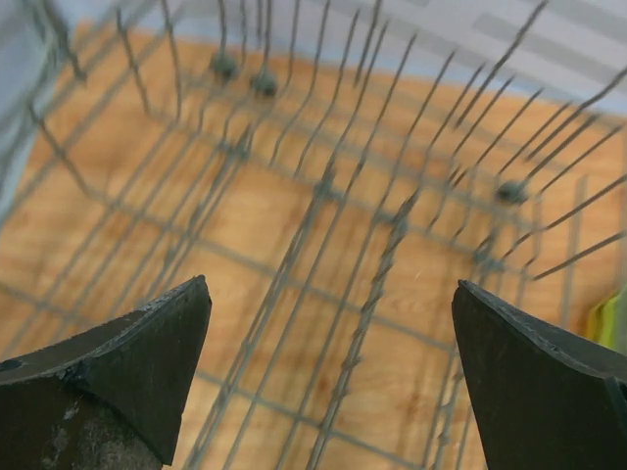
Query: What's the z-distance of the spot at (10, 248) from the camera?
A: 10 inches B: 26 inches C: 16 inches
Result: C
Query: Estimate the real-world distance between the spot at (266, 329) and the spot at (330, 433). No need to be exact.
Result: 4 inches
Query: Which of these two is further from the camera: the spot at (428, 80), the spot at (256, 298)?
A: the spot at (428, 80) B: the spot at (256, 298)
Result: A
